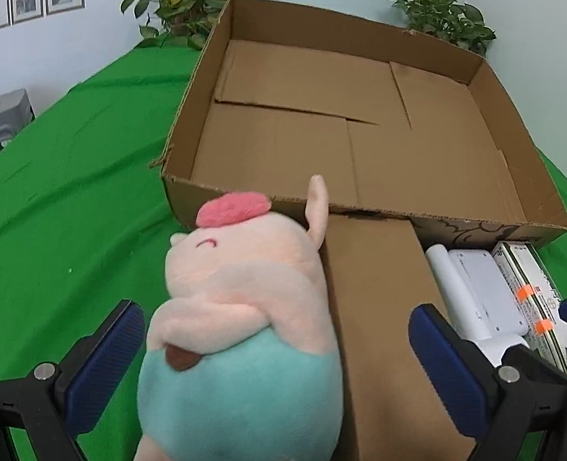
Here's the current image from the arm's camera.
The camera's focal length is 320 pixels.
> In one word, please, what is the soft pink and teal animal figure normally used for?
Play
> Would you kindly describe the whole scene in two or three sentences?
A pink plush animal with a teal body lies on a green-covered surface, between the dark, blue-padded fingers of a gripper. Behind it is a large, empty cardboard tray, with another brown cardboard piece beneath it and some white items and a small box with orange marks to the right. Green leaves and a pale wall can be seen in the background.
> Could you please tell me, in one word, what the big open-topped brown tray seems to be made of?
Cardboard
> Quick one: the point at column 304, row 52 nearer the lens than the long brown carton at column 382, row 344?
no
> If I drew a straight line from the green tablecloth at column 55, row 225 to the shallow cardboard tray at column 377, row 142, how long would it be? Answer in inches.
14.8 inches
